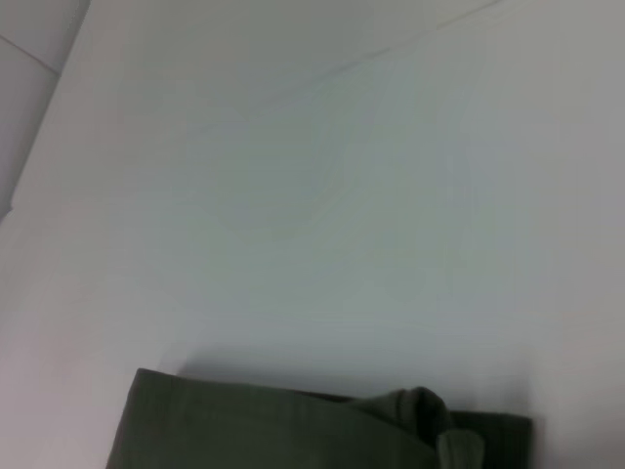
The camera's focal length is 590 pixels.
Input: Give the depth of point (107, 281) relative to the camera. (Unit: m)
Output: Its depth is about 0.507 m.
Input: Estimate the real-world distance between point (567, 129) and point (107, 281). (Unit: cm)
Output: Somewhere around 38.7 cm.
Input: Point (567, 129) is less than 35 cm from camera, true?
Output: Yes
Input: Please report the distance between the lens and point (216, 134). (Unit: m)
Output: Close to 0.488 m.
